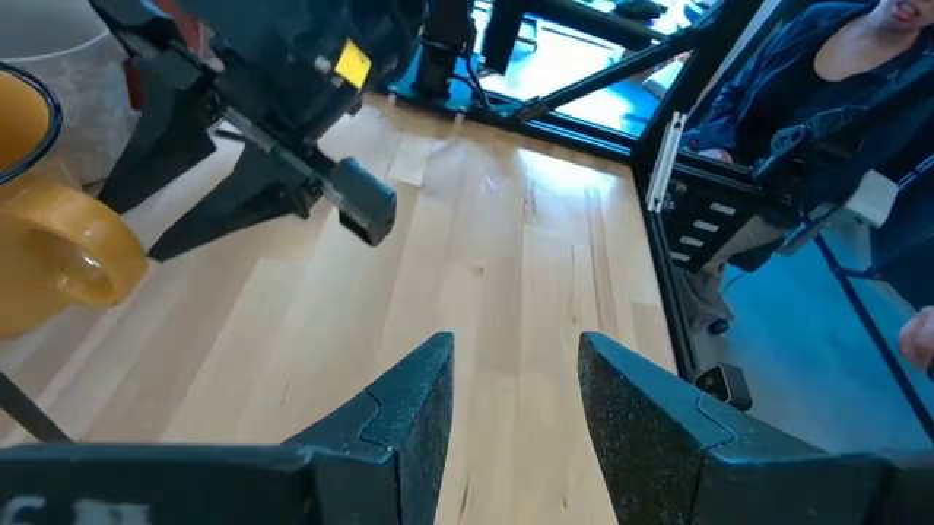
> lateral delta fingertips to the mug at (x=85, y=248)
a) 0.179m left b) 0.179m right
a) 0.179m left
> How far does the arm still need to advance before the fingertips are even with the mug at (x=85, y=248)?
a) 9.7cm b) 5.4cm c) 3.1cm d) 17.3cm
a) 9.7cm
